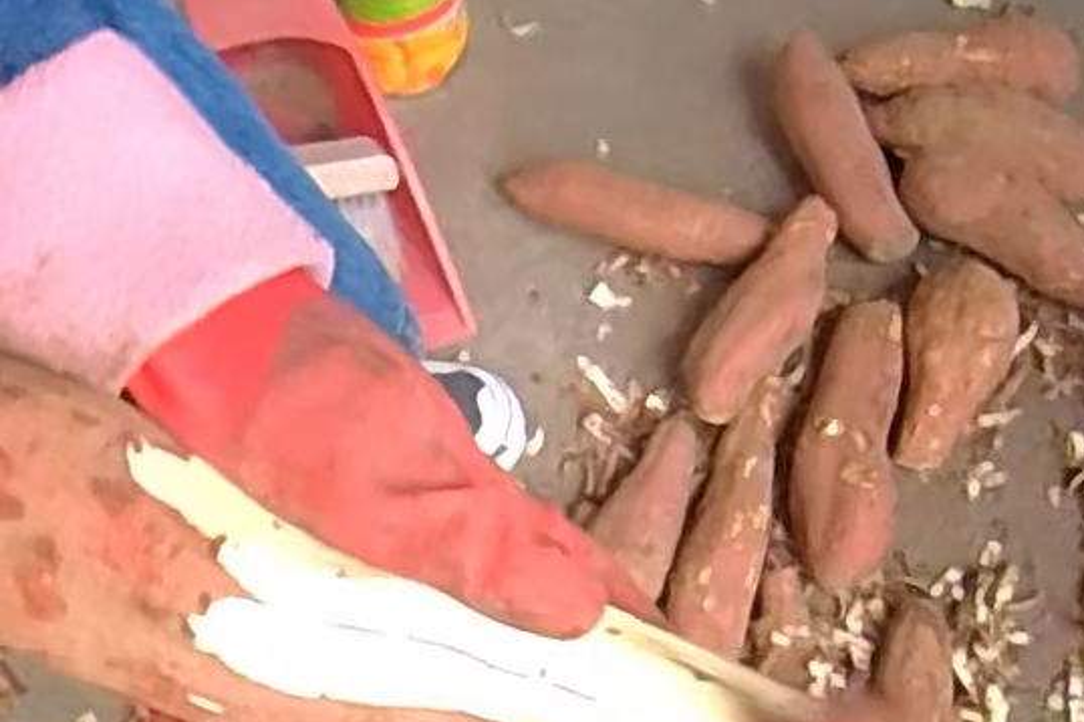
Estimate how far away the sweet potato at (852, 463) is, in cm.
79.9
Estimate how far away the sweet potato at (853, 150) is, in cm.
88.7
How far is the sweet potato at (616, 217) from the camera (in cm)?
86.9
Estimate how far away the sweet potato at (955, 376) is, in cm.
82.1
